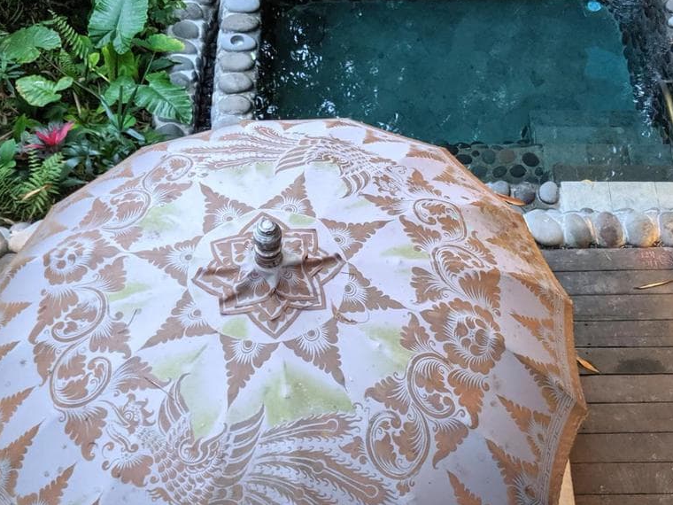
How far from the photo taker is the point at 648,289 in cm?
473

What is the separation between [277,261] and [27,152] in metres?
3.79

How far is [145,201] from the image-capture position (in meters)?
2.87

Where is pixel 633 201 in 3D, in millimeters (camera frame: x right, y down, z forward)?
(1951, -331, 5130)

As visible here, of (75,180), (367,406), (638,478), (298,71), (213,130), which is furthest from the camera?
(298,71)

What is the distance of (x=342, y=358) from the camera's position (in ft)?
7.94

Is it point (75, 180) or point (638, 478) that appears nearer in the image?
point (638, 478)

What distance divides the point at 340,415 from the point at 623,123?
16.7ft

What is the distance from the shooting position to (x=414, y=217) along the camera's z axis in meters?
2.84

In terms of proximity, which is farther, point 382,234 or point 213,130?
point 213,130

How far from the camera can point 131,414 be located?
2418mm

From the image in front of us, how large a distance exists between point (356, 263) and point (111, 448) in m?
0.98

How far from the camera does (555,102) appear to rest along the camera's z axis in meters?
6.72

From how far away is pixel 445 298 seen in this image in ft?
8.67

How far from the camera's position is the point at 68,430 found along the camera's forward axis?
248 cm

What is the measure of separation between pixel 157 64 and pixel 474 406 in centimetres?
451

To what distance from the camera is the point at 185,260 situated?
2.61 m

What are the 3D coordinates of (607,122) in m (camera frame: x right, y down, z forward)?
(2.27, -1.08, 6.59)

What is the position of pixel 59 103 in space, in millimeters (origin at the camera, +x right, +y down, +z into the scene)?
(-2069, -1111, 5940)

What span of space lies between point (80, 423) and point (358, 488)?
907mm

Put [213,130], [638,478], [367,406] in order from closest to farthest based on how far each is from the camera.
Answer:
[367,406] < [213,130] < [638,478]

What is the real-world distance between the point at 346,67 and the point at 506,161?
1.67 meters

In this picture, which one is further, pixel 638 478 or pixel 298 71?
pixel 298 71
